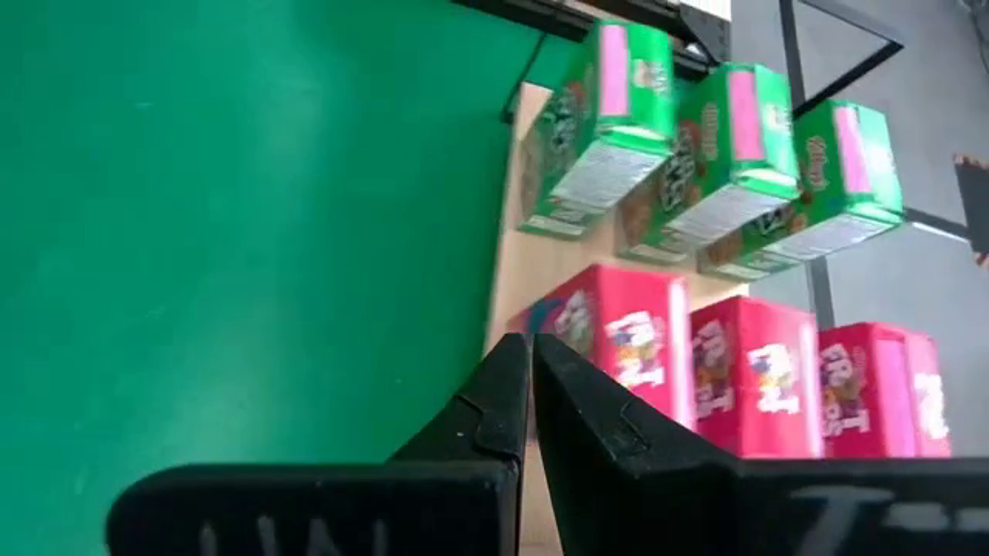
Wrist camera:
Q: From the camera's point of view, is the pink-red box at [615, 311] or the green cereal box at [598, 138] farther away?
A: the green cereal box
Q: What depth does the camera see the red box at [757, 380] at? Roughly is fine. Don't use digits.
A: two hundred eight millimetres
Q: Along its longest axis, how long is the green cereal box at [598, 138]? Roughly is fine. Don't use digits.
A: one hundred thirty millimetres
